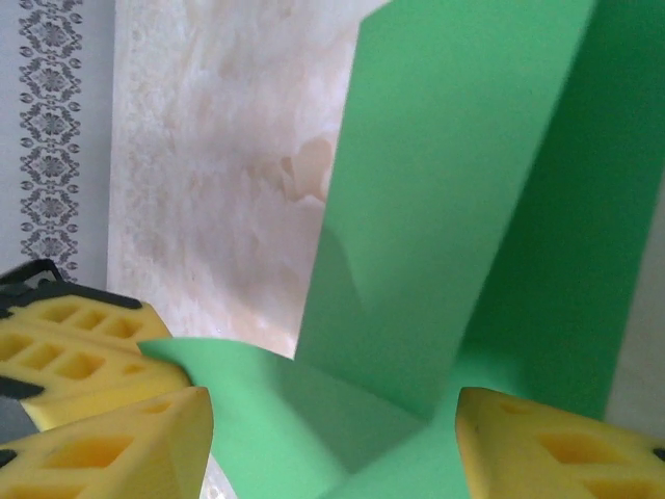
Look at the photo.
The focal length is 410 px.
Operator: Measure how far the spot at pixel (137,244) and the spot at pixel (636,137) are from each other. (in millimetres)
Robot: About 453mm
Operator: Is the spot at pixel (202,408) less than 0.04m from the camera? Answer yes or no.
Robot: No
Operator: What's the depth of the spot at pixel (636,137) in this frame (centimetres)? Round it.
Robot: About 8cm
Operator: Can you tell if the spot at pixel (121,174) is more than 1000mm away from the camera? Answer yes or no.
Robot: No
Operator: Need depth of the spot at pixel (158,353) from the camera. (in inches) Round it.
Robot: About 5in
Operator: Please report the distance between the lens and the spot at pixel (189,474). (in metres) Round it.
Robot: About 0.08m
